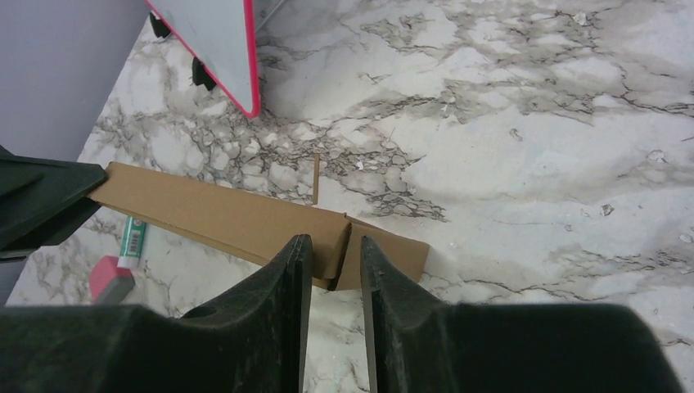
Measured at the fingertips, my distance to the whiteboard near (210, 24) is 12 inches.
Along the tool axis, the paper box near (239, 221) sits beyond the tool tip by 1 inch.
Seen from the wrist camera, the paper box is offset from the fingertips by 2 inches left.
